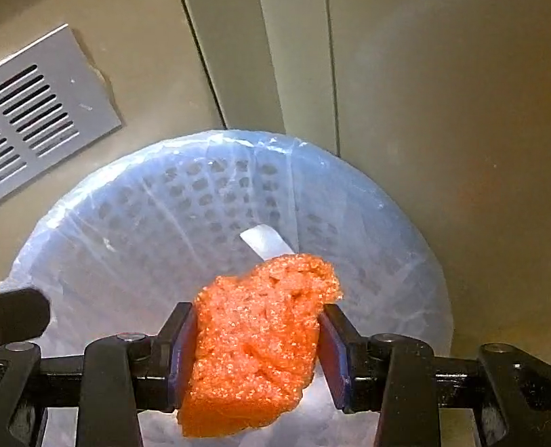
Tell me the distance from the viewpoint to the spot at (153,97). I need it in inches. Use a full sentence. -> From the viewpoint of this photo, the spot at (153,97) is 11.2in away.
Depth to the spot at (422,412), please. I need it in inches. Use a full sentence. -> The distance from the camera to the spot at (422,412) is 2.8in.
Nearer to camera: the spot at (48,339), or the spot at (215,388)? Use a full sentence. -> Between the spot at (48,339) and the spot at (215,388), the one closer to the camera is the spot at (215,388).
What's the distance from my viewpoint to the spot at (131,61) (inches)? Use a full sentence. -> Relative to the camera, the spot at (131,61) sits at a depth of 10.1in.
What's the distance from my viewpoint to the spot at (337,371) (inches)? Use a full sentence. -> Looking through the camera, the spot at (337,371) is about 4.2in away.
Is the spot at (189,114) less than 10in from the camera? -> No
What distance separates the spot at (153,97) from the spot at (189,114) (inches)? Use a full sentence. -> The segment joining the spot at (153,97) and the spot at (189,114) has a length of 1.2in.
